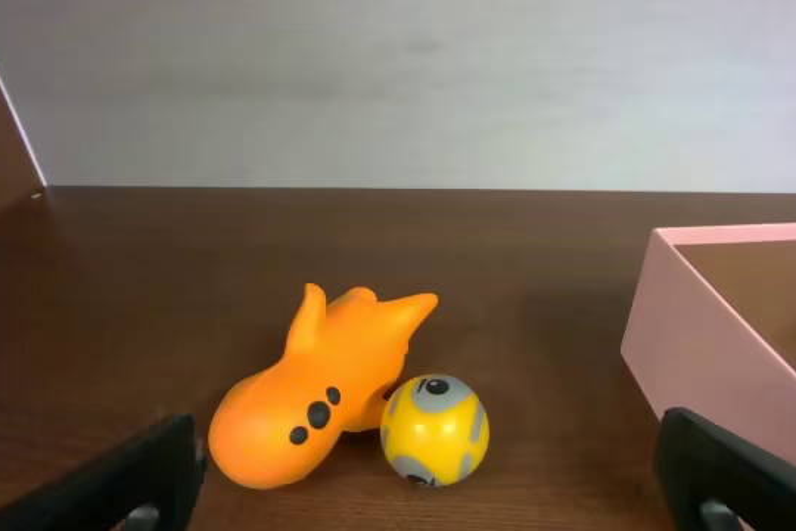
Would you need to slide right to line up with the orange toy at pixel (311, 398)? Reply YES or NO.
NO

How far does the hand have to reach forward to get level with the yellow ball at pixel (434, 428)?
About 105 millimetres.

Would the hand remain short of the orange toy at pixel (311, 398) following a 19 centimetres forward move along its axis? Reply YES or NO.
NO

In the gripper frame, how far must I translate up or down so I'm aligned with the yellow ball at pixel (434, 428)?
Down: 102 millimetres.

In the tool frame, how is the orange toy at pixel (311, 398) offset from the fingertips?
Left: 63 millimetres, then down: 99 millimetres, then forward: 122 millimetres.

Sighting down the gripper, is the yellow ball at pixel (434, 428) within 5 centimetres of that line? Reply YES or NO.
NO

